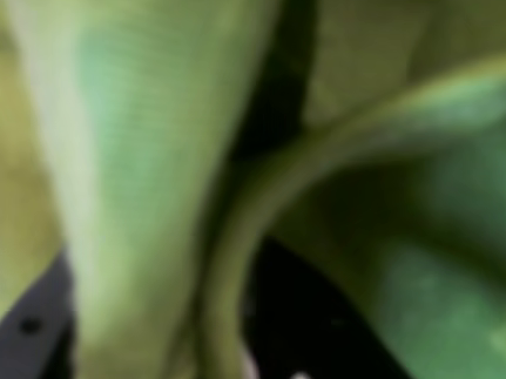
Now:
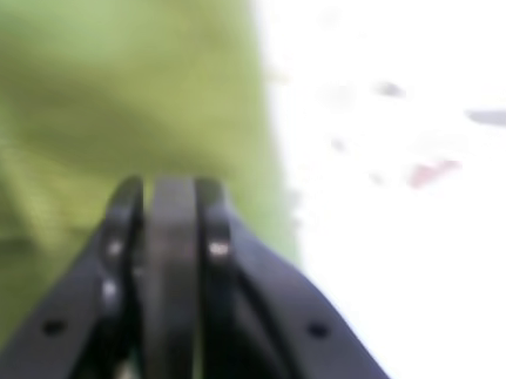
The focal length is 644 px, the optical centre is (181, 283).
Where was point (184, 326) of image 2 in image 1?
moved
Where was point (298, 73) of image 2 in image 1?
out of view
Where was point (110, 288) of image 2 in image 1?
moved
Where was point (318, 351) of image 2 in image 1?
on the gripper
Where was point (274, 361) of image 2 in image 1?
on the gripper
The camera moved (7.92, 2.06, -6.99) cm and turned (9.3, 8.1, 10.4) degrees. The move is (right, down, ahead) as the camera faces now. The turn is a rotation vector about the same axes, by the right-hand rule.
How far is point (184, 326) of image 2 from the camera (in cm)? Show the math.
In image 1: it moved, so can't triangulate
Depth by eye: about 9.1 cm
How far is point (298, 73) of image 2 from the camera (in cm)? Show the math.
In image 1: out of view, so can't triangulate
Depth by eye: about 19.9 cm
